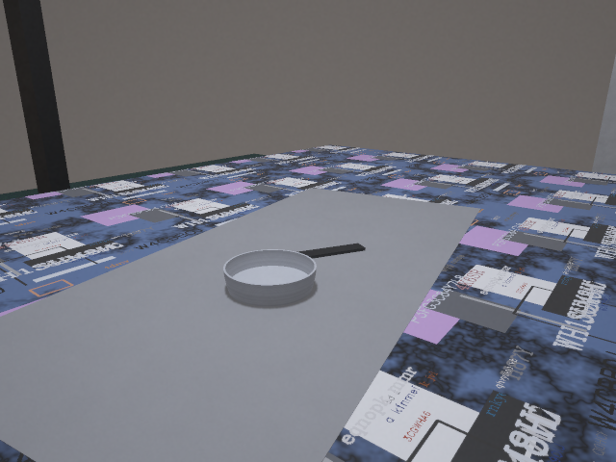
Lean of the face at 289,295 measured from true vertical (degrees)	11
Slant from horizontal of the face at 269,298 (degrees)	79
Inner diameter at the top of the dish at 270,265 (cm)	8.0
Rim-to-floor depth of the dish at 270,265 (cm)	1.6
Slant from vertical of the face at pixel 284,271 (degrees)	89
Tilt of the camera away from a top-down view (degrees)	72
